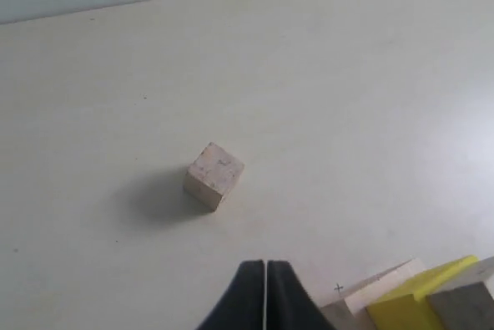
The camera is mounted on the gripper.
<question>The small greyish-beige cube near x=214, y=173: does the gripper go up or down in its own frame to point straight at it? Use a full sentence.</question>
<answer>In the tool frame, pointing straight at the small greyish-beige cube near x=214, y=173 requires the gripper to move down.</answer>
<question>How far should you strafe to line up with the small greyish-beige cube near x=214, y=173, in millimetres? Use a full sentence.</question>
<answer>The side offset from the fingertips to the small greyish-beige cube near x=214, y=173 works out to 47 millimeters left.</answer>
